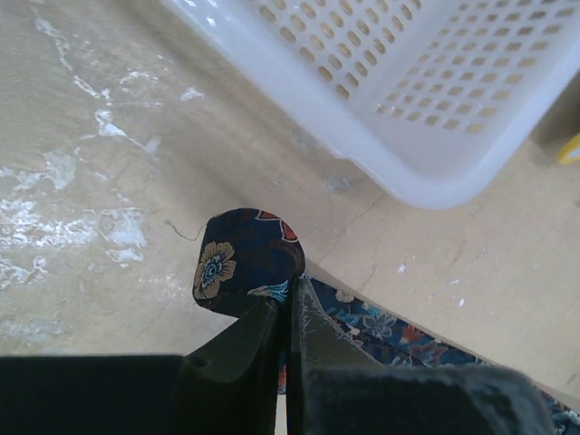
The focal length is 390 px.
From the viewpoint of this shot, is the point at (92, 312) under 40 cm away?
Yes.
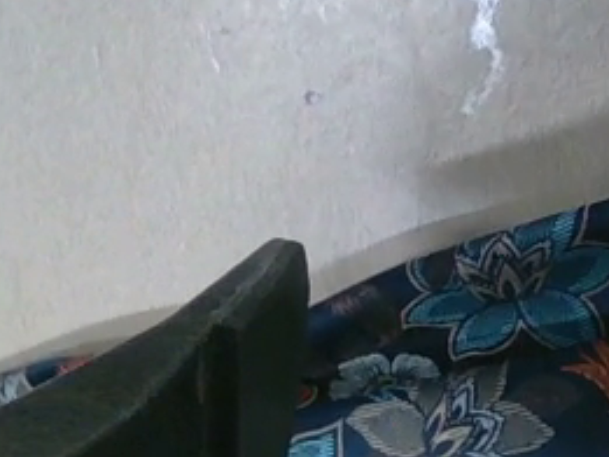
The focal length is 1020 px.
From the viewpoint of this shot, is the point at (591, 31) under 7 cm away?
No.
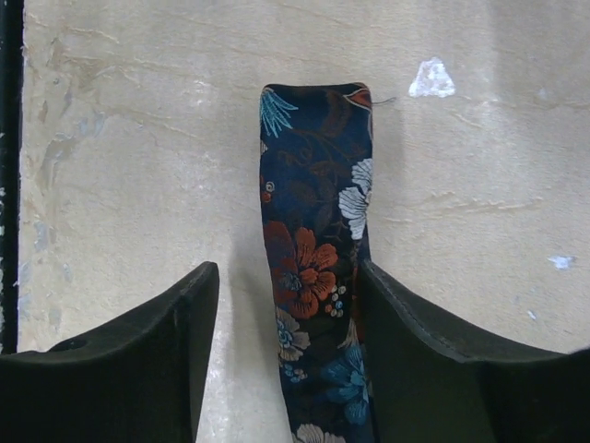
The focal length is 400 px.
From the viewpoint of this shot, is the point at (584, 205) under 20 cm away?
Yes.
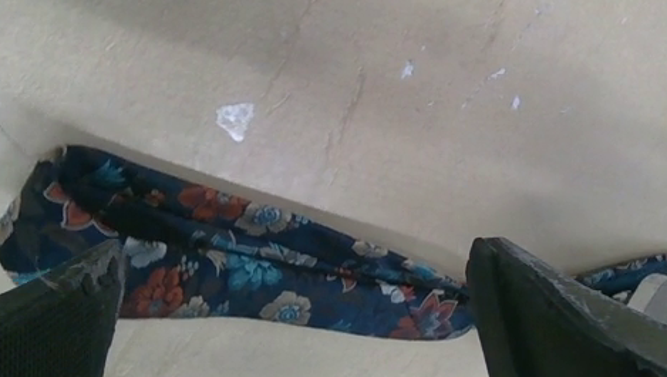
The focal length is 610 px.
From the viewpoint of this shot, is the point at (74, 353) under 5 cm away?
No.
